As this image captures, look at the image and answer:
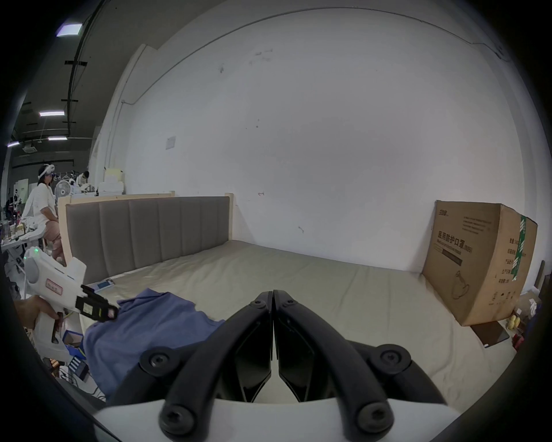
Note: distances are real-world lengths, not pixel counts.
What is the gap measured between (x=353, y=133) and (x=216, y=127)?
120.5 cm

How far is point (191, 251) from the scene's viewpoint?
0.953 metres

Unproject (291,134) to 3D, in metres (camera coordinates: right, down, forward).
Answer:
(0.112, -0.628, 1.068)

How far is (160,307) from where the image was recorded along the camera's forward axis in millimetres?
416

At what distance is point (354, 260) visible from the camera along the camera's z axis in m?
0.997

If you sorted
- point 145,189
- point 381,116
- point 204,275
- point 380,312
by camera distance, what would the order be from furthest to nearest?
point 145,189
point 381,116
point 204,275
point 380,312

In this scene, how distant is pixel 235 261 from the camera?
2.951ft

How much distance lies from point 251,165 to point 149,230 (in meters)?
0.866

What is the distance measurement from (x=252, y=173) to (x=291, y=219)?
471 millimetres

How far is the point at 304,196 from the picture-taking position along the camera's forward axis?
109.5cm

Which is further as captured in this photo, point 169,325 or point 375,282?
point 375,282

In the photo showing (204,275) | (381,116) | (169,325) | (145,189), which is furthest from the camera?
(145,189)

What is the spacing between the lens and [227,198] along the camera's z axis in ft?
4.108

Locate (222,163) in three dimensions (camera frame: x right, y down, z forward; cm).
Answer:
(-46.7, -50.8, 133.0)

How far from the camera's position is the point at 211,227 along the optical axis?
1.110 m

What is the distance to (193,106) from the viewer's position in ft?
4.660

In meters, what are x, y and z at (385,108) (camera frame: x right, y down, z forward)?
(0.742, -0.764, 0.765)

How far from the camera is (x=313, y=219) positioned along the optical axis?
1.087 metres

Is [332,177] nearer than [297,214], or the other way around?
[332,177]

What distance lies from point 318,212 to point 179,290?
916 millimetres

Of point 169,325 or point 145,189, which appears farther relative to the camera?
point 145,189

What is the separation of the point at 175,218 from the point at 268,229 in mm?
661

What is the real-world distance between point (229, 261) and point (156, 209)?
1.627 ft
